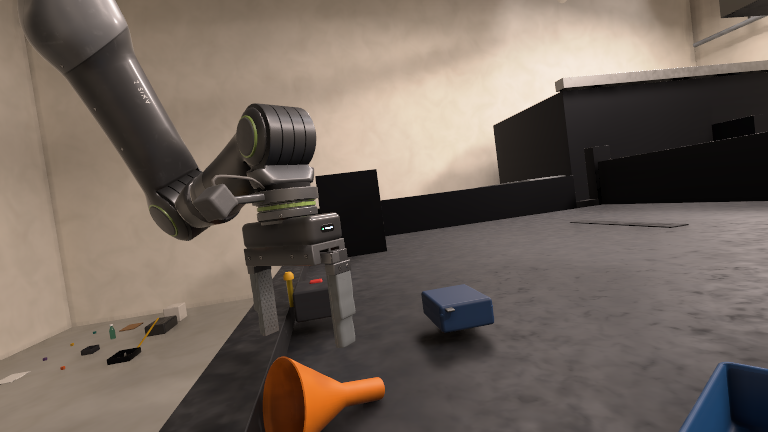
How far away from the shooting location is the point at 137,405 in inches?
95.20

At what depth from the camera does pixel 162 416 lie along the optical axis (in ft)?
7.32

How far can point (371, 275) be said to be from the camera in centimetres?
129.1

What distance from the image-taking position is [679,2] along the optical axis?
20.682 feet

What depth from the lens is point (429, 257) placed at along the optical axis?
1.51 m

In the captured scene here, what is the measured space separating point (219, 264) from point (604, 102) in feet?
16.57

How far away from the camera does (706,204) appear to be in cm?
207.0

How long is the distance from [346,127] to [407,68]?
4.181ft

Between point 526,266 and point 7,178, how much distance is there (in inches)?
221.33

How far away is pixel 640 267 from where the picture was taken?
36.70 inches

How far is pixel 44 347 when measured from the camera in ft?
13.49

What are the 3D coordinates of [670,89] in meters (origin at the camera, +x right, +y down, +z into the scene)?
(2.996, -1.323, 3.948)

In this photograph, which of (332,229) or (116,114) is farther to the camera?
(116,114)

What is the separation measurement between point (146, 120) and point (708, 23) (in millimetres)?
8412

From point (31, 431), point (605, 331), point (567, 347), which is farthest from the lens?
point (31, 431)

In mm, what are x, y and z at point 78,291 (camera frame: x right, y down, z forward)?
(-3992, 987, 4934)

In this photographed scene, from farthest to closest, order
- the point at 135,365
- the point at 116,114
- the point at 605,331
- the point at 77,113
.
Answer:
the point at 77,113, the point at 135,365, the point at 605,331, the point at 116,114

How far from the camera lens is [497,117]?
5.82 metres

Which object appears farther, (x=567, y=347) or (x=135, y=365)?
(x=135, y=365)

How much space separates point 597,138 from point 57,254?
6563mm

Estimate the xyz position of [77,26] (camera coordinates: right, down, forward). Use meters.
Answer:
(-0.358, -0.221, 0.441)

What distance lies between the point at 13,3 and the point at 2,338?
4.04 m

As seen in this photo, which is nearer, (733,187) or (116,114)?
(116,114)
